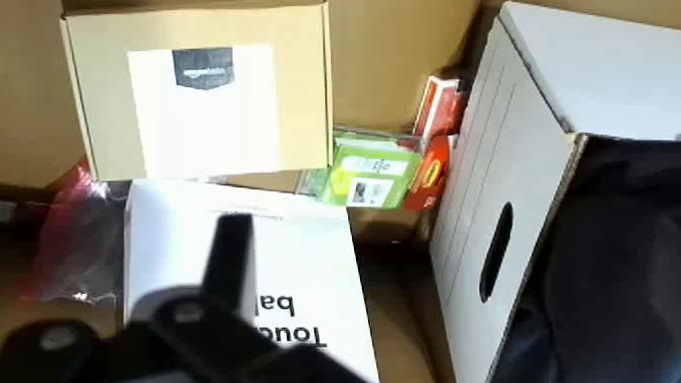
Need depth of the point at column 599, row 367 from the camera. 52.1 centimeters.
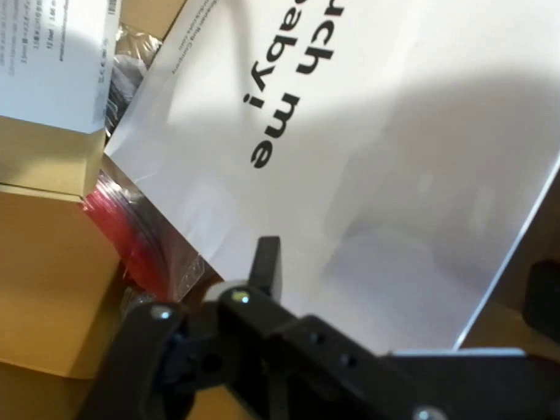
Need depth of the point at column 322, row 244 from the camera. 20.0 centimeters.
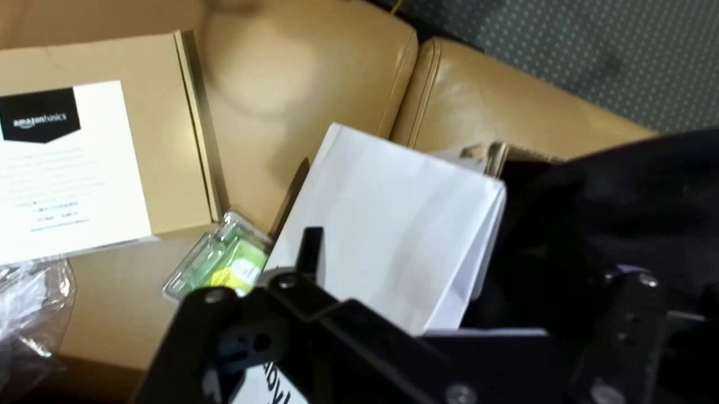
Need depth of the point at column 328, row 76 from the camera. 44.4 centimeters.
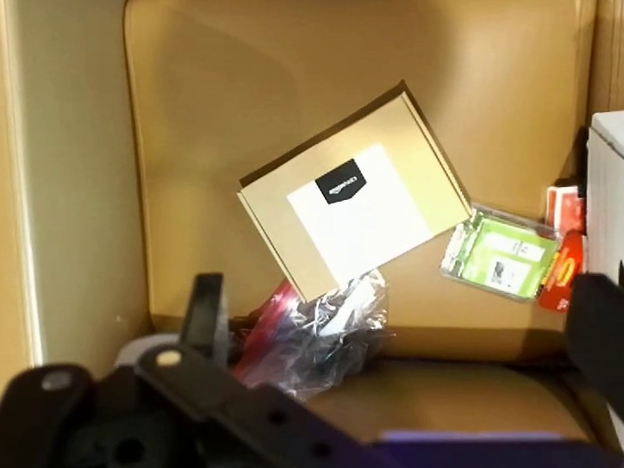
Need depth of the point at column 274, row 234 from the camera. 78.2 centimeters.
